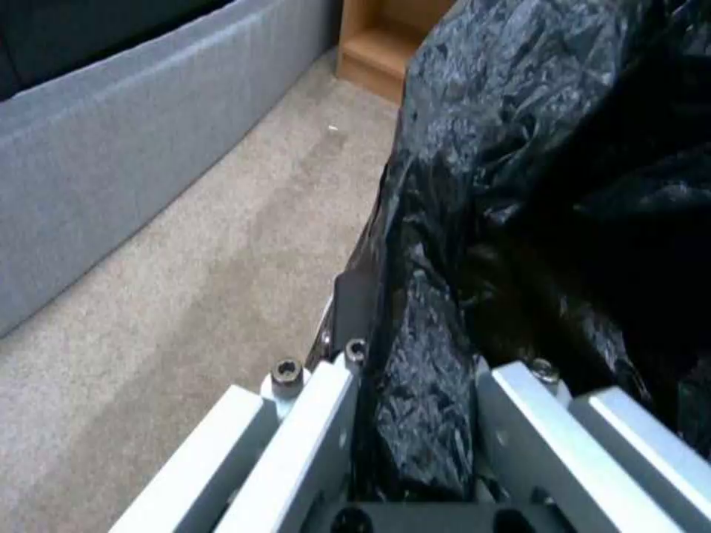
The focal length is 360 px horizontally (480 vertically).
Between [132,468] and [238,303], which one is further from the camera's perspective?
[238,303]

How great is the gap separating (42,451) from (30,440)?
17 mm

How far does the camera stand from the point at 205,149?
622mm

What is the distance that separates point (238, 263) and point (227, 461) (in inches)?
19.85

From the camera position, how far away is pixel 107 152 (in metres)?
0.457

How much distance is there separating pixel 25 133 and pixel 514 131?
18.56 inches

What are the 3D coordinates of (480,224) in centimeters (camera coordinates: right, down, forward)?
(4.4, -1.1, 12.6)

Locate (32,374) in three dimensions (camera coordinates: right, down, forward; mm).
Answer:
(-368, 93, 407)

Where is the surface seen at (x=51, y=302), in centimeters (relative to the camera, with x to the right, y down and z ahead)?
(-38.9, 3.5, 45.7)

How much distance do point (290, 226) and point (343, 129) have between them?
0.927ft

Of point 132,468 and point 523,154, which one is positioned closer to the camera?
point 523,154

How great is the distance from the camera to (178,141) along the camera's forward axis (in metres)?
0.561

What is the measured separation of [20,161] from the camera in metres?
0.373

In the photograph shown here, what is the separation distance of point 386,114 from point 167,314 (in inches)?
24.72

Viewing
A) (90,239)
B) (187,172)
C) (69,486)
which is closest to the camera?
(69,486)

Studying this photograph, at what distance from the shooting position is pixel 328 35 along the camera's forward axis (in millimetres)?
977

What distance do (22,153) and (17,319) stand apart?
15.5cm

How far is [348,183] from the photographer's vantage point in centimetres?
71.3

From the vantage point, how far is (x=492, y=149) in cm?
12.1

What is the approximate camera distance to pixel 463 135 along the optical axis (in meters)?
0.122

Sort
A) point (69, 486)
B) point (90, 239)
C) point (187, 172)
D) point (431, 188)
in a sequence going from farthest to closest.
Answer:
point (187, 172), point (90, 239), point (69, 486), point (431, 188)

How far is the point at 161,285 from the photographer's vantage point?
0.504m

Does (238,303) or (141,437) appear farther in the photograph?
(238,303)
